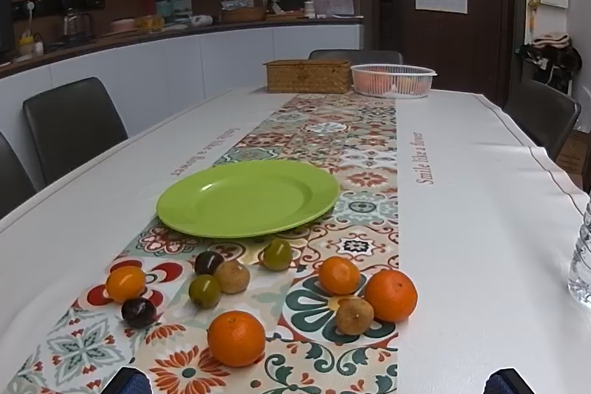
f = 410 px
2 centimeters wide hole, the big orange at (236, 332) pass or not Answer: No
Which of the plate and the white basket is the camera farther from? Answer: The white basket
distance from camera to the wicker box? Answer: 116.0 centimeters
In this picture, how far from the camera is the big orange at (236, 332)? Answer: 25.7 centimeters
